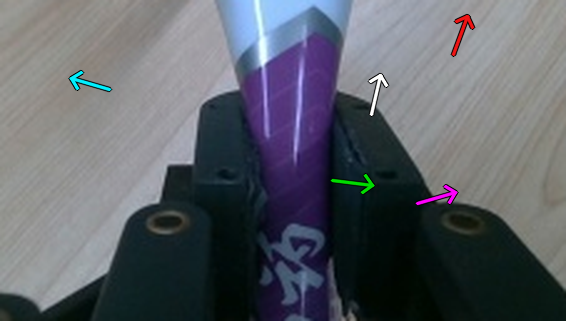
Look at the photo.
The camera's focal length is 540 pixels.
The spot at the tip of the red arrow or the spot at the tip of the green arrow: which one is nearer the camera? spot at the tip of the green arrow
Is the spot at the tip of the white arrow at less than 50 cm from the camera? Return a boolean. true
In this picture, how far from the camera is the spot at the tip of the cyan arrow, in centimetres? 22.8
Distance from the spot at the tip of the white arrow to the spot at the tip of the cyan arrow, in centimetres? 13.2
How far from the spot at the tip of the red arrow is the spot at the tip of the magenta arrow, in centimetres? 7.1
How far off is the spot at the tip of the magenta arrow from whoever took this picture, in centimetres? 21.4
